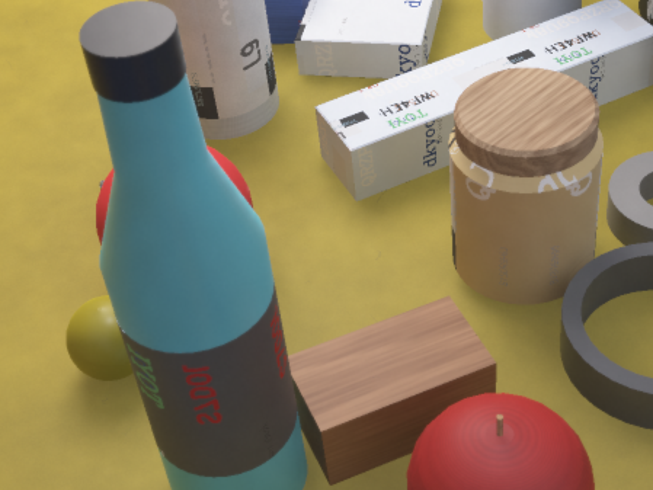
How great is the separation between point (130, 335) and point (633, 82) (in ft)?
1.222

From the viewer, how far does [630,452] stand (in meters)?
0.516

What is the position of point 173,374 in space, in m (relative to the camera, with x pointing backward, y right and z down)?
(-0.436, -0.055, 0.047)

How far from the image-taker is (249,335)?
1.422 feet

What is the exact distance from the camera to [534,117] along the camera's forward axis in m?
0.531

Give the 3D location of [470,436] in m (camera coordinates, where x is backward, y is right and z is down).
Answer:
(-0.449, 0.054, 0.071)

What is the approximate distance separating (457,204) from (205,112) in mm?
188

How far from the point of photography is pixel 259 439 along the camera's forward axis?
0.471 metres

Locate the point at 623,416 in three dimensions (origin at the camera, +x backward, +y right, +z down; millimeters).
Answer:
(-525, 129, 75)

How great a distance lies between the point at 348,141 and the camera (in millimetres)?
627

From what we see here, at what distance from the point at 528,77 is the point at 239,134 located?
204 millimetres

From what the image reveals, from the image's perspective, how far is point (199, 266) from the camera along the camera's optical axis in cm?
40.6

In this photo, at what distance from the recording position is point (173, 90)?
37.4cm

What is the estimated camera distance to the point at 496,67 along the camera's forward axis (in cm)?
66.1

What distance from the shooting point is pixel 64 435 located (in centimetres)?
55.2
